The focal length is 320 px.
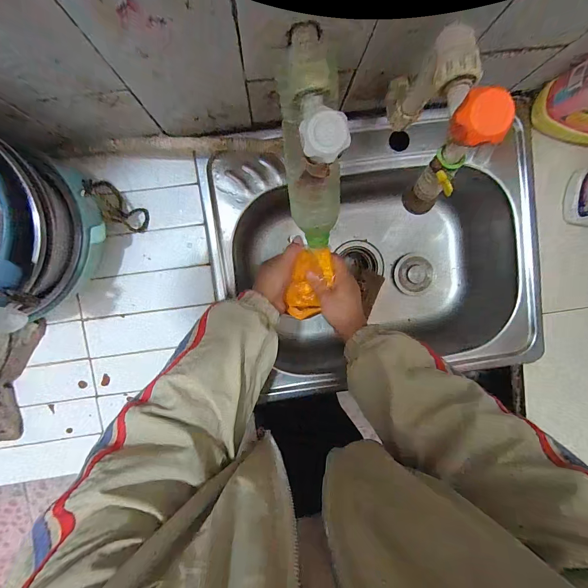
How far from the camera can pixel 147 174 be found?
0.51 meters

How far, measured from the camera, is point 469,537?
0.21 metres

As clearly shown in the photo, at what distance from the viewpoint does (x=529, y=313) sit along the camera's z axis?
517 millimetres

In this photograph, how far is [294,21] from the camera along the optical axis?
0.29 meters

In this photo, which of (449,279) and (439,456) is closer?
(439,456)

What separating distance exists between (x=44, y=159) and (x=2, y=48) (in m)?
0.13

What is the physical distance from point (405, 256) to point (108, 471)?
1.928ft

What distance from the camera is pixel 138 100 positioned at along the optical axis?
0.39 m

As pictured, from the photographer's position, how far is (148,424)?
11.94 inches

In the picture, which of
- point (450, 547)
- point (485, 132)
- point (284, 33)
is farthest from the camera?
point (284, 33)

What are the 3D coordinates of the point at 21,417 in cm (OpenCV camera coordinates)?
(-41.5, 18.8, 49.3)

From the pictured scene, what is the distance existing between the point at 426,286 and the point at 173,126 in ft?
1.69

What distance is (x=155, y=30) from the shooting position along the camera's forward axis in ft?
0.92

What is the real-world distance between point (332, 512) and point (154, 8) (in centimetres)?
42.6

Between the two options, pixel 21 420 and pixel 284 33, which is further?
pixel 21 420

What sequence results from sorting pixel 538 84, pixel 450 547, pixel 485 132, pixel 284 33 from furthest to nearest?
pixel 538 84 > pixel 284 33 > pixel 485 132 > pixel 450 547

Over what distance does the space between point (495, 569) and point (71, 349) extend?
0.56 meters

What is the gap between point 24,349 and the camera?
0.49 meters

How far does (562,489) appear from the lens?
0.23 metres

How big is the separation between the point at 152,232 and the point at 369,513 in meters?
0.45

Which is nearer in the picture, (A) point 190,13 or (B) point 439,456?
(A) point 190,13

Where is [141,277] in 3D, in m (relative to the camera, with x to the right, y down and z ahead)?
(-0.234, -0.025, 0.497)

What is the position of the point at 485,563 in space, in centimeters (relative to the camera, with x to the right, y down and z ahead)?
(11.3, 15.9, 19.0)
